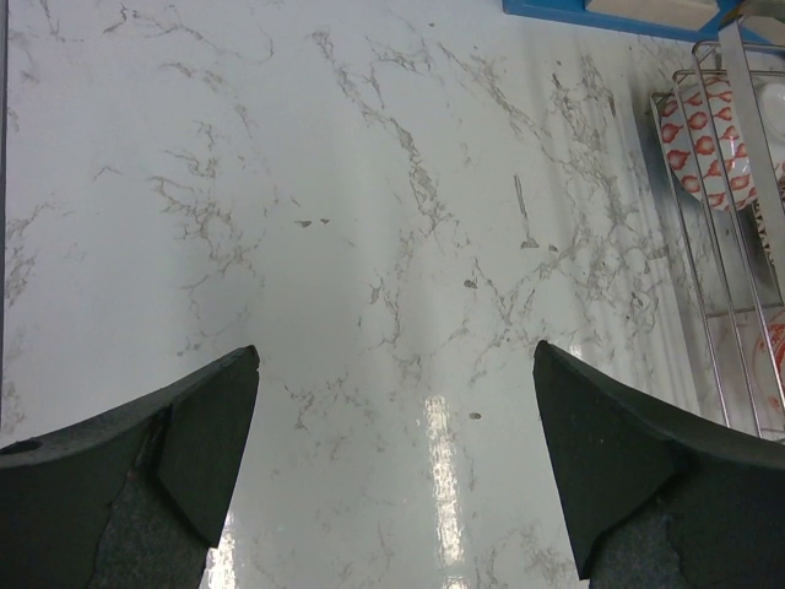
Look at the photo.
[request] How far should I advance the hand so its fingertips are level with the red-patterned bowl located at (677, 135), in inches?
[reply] roughly 10.3 in
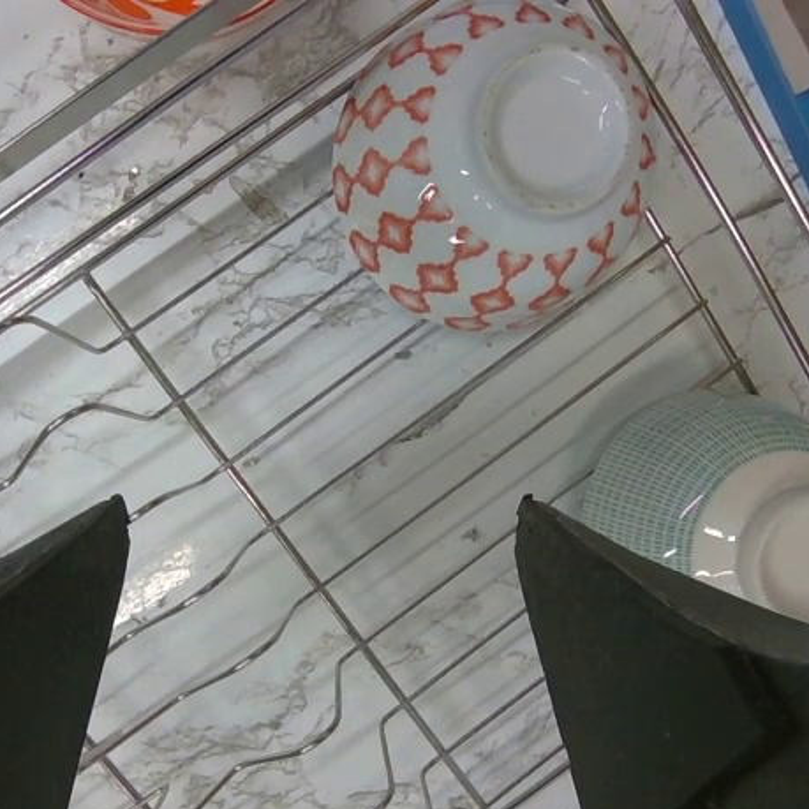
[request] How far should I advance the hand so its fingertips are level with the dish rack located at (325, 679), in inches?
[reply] roughly 1.2 in
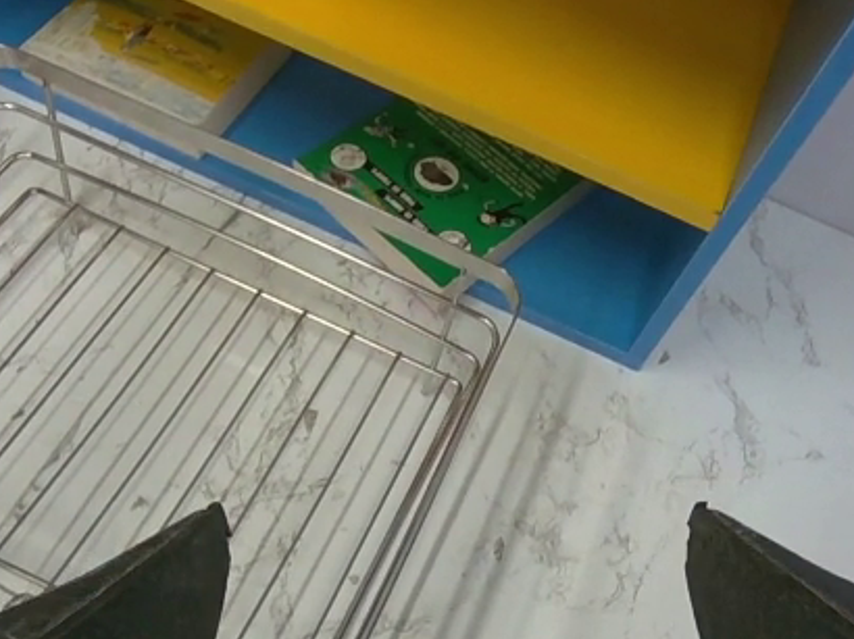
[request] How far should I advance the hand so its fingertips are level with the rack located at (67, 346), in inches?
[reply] roughly 9.8 in
